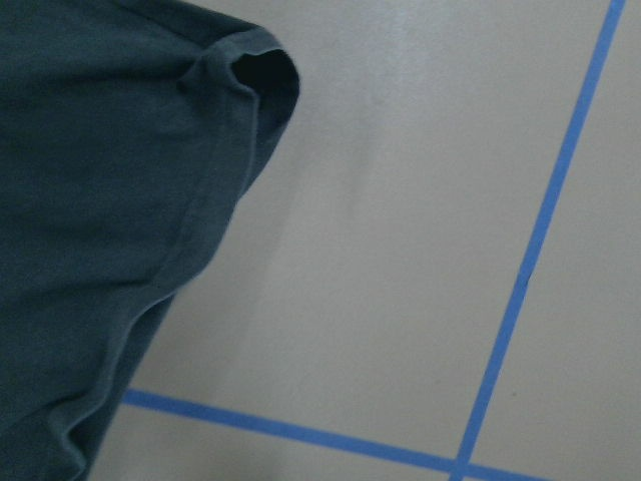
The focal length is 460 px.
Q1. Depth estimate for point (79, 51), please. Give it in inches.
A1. around 8.9 inches

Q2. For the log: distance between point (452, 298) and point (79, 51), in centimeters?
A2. around 24.7 centimeters

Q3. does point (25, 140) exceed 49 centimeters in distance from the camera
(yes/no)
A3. no

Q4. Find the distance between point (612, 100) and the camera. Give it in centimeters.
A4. around 30.0 centimeters

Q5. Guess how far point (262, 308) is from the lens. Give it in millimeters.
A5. around 268 millimeters

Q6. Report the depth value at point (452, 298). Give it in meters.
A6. around 0.290 meters

